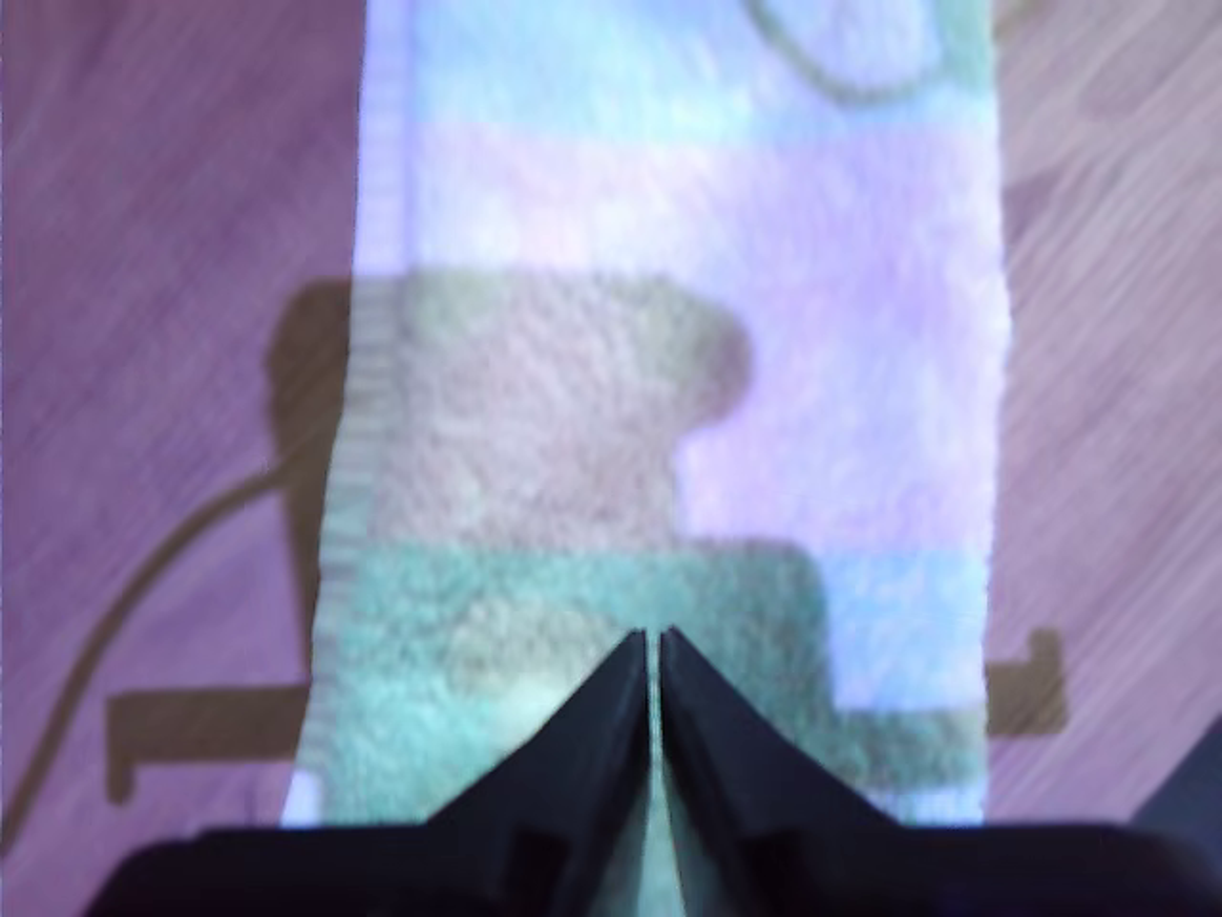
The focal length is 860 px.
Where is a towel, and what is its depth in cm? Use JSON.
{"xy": [669, 381], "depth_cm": 16.0}
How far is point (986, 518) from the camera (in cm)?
15.9
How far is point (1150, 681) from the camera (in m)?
0.169
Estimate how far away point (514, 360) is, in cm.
15.8
